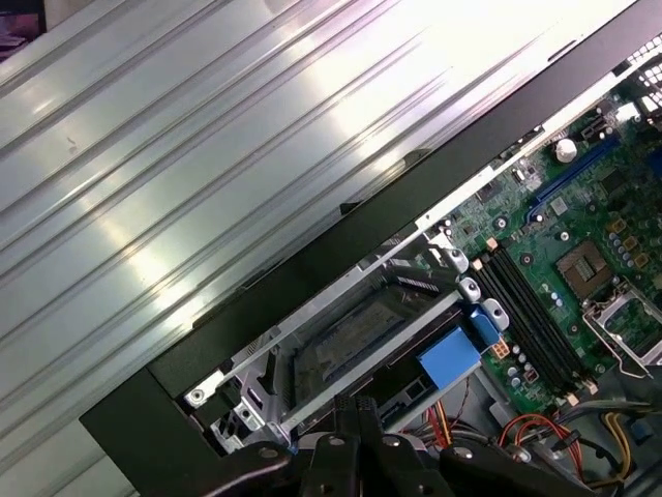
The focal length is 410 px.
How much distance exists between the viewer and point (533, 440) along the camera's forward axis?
33.3cm

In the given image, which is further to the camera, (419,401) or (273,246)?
(273,246)

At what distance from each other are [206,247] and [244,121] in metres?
0.11

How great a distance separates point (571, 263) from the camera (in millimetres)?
349

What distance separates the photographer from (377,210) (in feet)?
0.58

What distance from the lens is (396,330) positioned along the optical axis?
205 millimetres

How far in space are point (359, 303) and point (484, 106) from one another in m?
0.21

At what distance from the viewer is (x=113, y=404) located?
167 millimetres

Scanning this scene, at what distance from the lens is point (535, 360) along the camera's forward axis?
343mm

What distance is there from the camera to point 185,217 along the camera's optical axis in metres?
0.34

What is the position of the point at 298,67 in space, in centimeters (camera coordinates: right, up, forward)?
(-2.8, 15.8, 34.6)

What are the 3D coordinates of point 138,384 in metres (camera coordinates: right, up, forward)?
(-0.080, -0.054, 0.168)

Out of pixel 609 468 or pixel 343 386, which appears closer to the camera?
pixel 343 386

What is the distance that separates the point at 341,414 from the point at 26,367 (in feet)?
1.06

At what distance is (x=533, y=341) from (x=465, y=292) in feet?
0.62

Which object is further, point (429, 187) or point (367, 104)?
point (367, 104)

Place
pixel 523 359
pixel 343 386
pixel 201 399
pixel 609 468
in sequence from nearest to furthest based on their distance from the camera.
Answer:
pixel 201 399, pixel 343 386, pixel 523 359, pixel 609 468

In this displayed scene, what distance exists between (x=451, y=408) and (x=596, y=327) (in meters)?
0.14

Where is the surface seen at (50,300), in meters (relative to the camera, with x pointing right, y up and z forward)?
(-0.229, -0.038, 0.330)

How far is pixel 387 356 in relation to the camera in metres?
0.20

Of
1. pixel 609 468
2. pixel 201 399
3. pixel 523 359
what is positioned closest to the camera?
pixel 201 399

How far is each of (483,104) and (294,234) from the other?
20.5cm

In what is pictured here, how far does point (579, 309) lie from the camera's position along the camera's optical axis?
352 mm
